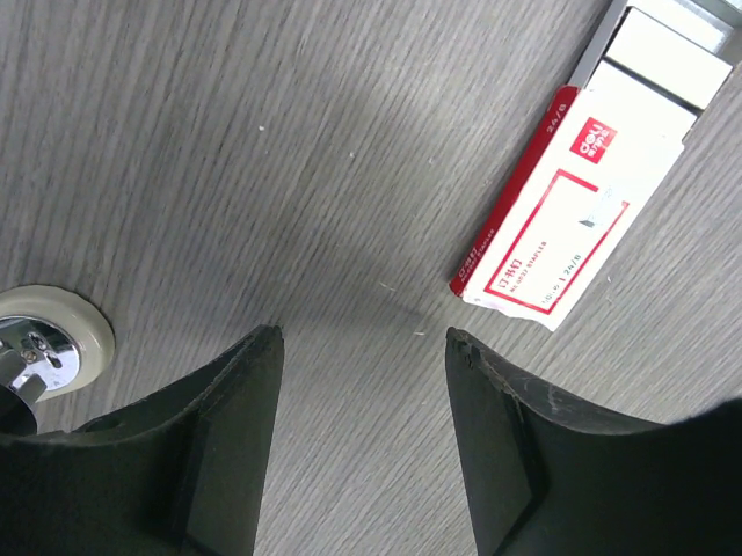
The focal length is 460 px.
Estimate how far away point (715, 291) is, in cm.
16.8
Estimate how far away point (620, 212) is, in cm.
13.4
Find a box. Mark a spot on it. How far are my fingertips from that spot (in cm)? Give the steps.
Where the fingertips would meet: at (361, 336), depth ≈ 14.9 cm
Box: at (606, 141), depth ≈ 12.5 cm
Forward = object depth - fingertip depth = 12.5 - 14.9 = -2.4 cm
Right of the fingertips ≈ 6.8 cm
Down from the fingertips ≈ -5.7 cm
Total distance = √(forward² + right² + down²) = √((-2.4)² + 6.8² + (-5.7)²) = 9.2 cm
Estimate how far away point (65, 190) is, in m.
0.126
